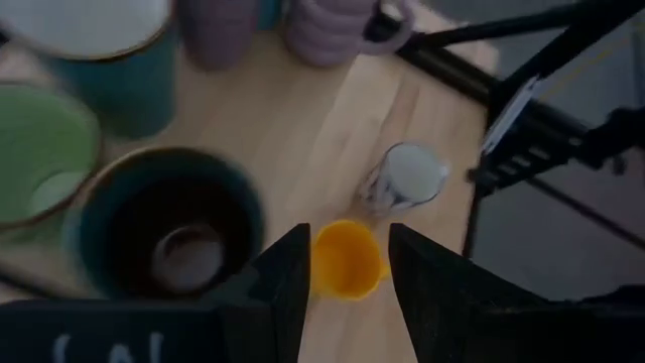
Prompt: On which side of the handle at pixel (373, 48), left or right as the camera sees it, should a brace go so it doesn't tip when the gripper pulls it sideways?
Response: left

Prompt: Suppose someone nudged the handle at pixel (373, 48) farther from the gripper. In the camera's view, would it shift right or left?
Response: right

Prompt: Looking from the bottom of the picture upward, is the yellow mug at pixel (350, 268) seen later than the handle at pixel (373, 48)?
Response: no

